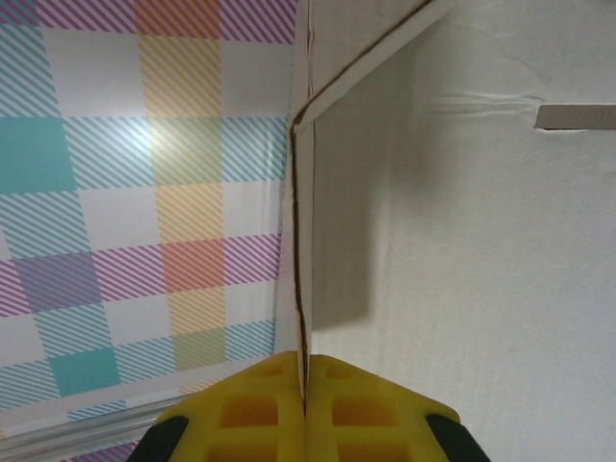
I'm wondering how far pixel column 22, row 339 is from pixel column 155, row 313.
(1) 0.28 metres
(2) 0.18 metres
2
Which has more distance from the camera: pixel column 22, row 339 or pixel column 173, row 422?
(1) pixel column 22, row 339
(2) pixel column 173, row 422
1
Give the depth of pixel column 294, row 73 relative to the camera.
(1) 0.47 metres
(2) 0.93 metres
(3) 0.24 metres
1
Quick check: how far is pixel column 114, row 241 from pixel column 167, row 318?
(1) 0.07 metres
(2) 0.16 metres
2
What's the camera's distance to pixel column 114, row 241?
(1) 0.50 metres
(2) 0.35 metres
1
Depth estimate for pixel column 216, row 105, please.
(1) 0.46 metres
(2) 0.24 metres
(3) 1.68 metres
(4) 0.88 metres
1
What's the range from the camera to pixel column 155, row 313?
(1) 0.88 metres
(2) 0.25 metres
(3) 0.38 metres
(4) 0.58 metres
4
